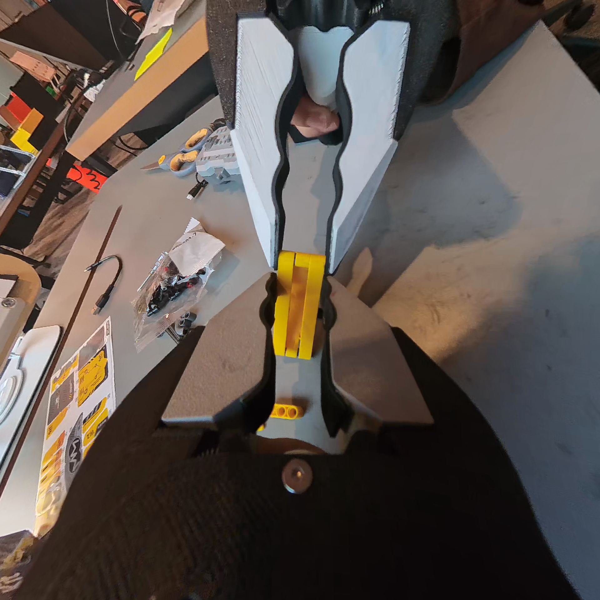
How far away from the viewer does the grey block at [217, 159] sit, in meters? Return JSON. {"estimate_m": 0.269}
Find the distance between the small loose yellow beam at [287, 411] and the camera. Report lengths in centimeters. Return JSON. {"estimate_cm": 15.2}
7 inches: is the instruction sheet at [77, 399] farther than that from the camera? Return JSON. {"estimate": true}
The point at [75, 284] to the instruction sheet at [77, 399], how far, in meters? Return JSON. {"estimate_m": 0.248}
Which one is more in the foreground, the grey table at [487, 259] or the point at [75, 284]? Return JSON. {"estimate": "grey table at [487, 259]"}
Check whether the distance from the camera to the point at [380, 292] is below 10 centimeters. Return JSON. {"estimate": false}
